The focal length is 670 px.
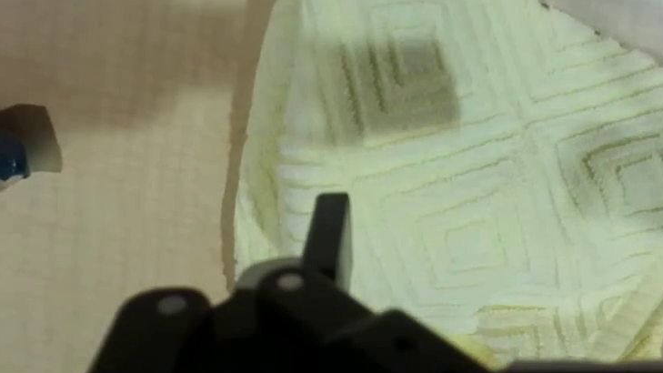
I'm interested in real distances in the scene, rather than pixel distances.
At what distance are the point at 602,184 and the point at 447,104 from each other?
0.080 m

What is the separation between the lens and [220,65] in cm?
31.7

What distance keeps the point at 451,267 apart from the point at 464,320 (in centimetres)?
2.7

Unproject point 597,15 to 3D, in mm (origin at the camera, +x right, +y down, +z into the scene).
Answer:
(119, -77, 286)

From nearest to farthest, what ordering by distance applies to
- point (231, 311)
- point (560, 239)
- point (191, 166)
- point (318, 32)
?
1. point (231, 311)
2. point (318, 32)
3. point (560, 239)
4. point (191, 166)

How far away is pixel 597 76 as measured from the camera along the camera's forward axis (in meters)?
0.283

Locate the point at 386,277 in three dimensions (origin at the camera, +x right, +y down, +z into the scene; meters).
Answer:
(0.025, 0.040, 0.294)

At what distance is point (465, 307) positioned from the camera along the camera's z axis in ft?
0.987

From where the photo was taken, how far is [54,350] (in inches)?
15.85

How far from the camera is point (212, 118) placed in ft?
1.079

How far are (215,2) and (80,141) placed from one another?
0.327ft

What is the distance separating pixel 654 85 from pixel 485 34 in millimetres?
79

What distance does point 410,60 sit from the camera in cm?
27.4

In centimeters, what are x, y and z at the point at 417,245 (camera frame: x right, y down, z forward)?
(3.8, 2.6, 29.3)

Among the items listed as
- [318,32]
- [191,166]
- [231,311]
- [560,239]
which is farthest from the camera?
[191,166]

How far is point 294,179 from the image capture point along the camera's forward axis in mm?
283

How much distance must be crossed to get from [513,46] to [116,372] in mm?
230

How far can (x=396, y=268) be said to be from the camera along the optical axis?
29.4 cm

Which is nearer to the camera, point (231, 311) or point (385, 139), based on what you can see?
point (231, 311)

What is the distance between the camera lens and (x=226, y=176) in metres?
0.341

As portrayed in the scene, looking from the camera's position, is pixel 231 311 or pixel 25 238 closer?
pixel 231 311

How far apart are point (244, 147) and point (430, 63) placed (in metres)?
0.099
